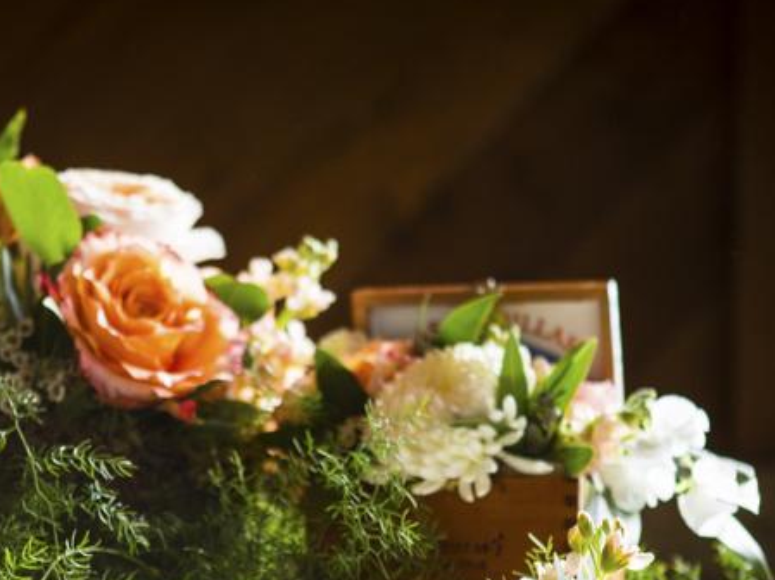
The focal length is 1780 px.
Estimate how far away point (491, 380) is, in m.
0.81
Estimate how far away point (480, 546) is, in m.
0.81
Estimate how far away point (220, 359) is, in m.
0.81
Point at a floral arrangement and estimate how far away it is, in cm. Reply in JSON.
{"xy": [214, 356], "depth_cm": 81.2}
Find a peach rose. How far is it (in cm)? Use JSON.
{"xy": [144, 321], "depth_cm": 79.1}
